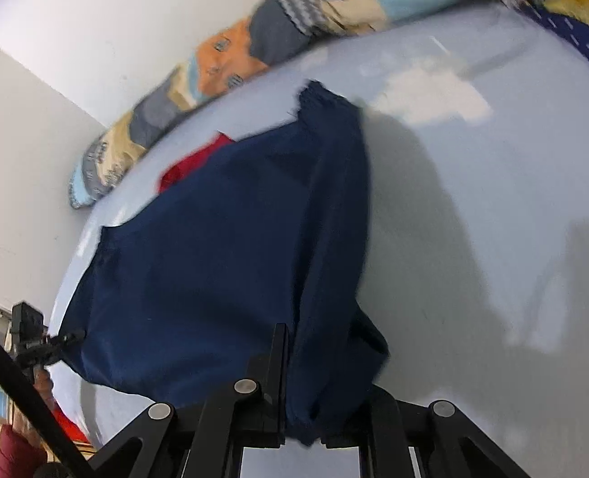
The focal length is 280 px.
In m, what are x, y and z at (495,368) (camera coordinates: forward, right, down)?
(0.101, 0.102, 0.063)

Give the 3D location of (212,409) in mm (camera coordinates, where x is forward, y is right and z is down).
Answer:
(61, -22, 45)

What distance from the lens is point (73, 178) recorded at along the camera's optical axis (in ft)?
3.090

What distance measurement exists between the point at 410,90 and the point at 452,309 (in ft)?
0.731

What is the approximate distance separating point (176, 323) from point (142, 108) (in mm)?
733

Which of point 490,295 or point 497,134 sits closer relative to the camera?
point 490,295

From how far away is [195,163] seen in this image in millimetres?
391

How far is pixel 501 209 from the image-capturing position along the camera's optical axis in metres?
0.137

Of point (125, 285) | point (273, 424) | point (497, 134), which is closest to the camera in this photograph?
point (273, 424)

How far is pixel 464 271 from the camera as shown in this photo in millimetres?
136

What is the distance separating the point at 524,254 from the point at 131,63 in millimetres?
1491

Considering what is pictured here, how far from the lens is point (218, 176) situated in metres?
0.296

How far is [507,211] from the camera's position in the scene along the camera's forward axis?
134mm

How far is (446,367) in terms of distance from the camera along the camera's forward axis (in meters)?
0.117

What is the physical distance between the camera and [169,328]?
0.224m

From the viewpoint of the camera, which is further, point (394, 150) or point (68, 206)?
point (68, 206)

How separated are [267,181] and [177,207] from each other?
140 mm
